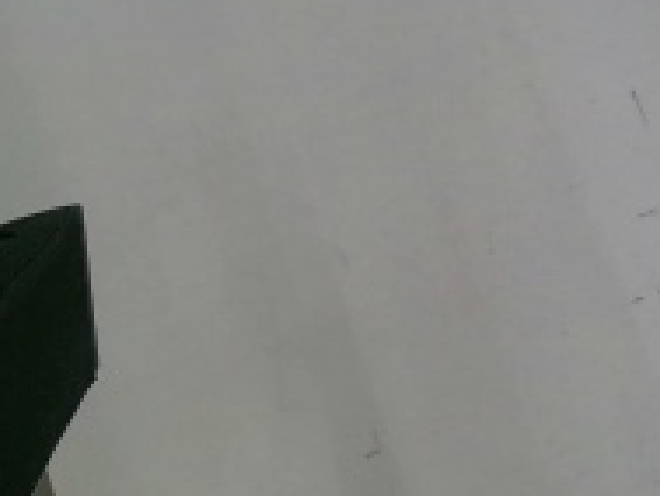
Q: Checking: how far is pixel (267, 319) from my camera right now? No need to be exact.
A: ~26 centimetres
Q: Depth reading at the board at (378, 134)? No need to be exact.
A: ~27 centimetres
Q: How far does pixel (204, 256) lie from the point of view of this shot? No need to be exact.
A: ~26 centimetres
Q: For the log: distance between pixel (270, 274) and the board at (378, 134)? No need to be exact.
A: ~6 centimetres
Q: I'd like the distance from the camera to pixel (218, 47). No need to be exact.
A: ~27 centimetres
